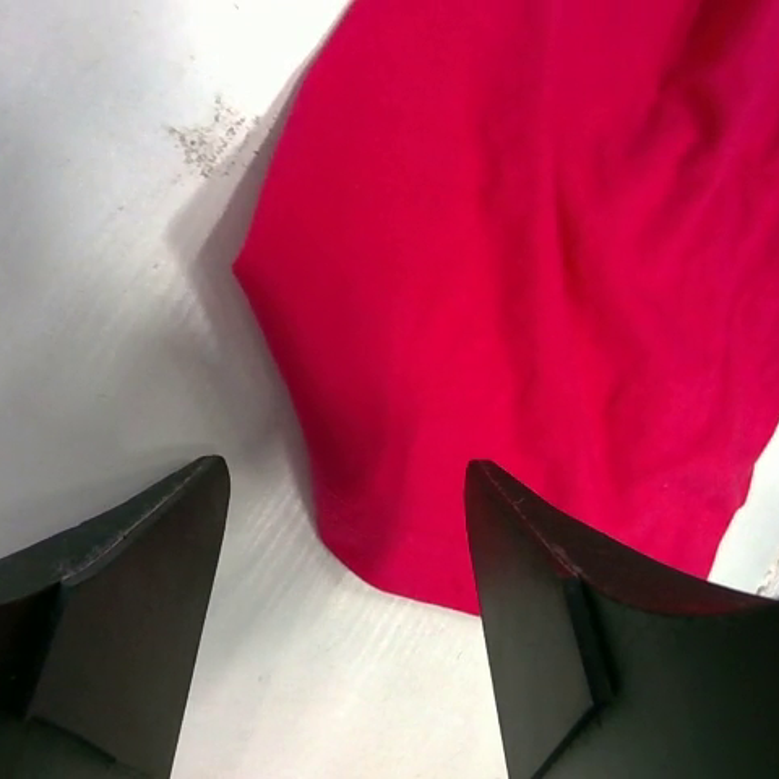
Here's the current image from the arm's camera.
On which side, left or right, of the fingers is the red cloth @ (554,231)?
right
